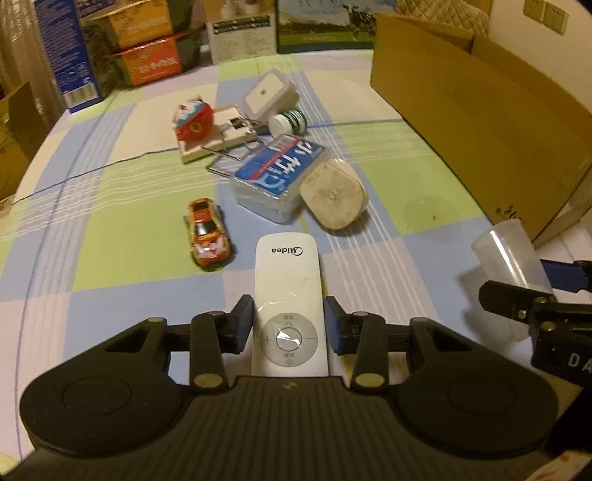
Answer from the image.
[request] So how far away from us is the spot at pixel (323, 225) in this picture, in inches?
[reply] Approximately 8.8 inches
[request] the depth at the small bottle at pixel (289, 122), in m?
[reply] Approximately 0.278 meters
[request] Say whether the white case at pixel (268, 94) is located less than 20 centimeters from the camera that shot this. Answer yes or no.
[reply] No
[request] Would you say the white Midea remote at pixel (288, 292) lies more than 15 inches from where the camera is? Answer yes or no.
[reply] No
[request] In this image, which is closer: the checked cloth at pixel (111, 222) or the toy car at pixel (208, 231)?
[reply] The toy car
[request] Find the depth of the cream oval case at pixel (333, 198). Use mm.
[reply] Approximately 204 millimeters
